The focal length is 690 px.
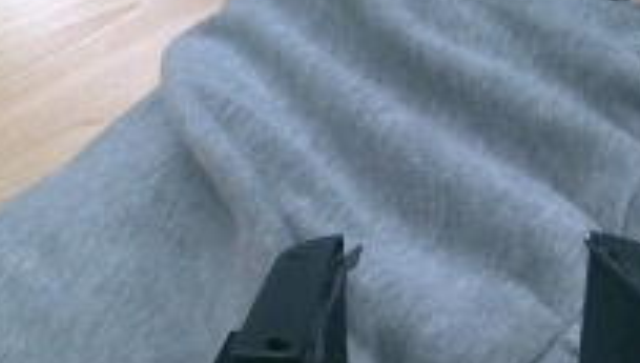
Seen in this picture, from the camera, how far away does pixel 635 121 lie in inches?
5.72

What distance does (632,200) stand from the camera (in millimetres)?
123

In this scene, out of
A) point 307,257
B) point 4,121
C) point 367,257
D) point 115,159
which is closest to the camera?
point 307,257

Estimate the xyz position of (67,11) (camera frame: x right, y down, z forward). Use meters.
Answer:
(-0.095, -0.064, 0.281)

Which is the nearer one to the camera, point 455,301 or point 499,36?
point 455,301

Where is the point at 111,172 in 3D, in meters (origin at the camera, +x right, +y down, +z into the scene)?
(-0.042, -0.002, 0.147)

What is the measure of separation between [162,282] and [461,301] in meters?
0.053

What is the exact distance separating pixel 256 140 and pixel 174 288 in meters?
0.042

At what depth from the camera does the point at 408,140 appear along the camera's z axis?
0.477ft

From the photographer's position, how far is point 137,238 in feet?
0.434

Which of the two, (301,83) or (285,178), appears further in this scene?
(301,83)

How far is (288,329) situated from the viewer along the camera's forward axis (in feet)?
0.248

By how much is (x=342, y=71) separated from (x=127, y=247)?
0.068 meters

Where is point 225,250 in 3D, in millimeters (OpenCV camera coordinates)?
(-18, 13, 131)

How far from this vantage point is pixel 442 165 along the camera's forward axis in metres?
0.137

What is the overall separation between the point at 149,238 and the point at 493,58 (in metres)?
0.089

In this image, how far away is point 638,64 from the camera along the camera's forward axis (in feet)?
0.502

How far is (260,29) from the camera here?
7.10 inches

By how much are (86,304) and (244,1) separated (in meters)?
0.101

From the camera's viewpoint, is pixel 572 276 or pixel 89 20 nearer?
pixel 572 276

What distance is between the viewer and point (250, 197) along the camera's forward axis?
0.131m

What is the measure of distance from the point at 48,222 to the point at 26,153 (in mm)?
93

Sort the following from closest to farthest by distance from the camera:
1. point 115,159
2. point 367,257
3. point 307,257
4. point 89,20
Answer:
point 307,257 → point 367,257 → point 115,159 → point 89,20
